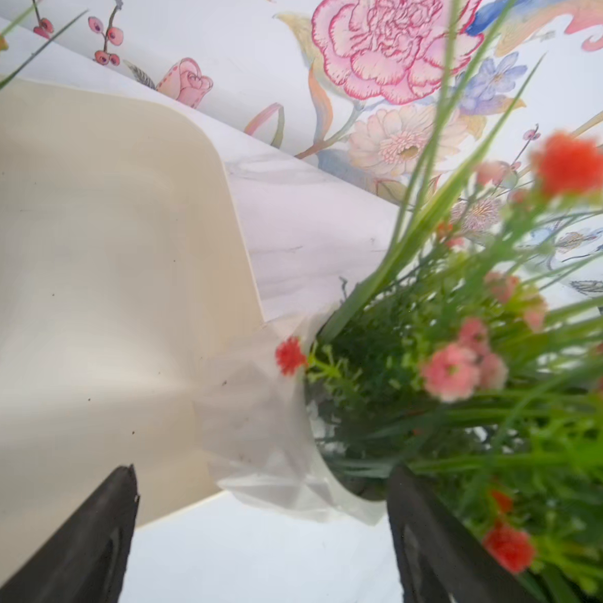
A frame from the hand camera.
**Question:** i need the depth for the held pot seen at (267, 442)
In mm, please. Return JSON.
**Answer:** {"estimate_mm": 134}

